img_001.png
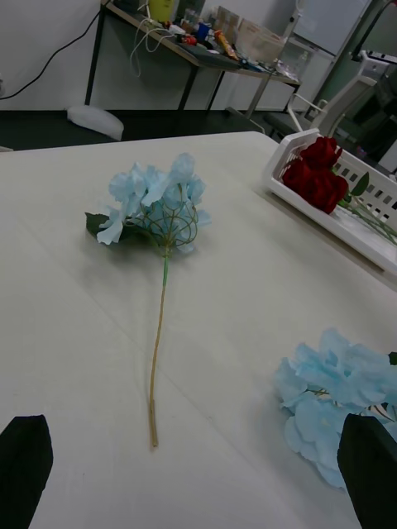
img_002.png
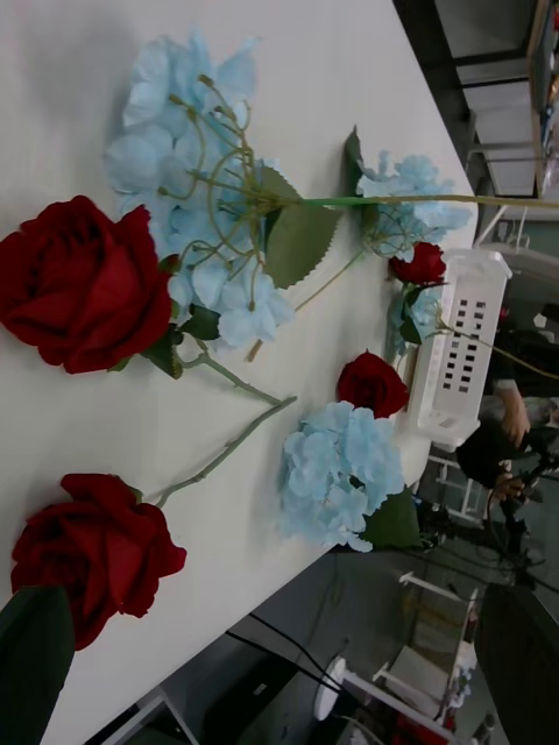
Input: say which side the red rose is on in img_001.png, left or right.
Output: right
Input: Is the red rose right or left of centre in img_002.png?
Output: left
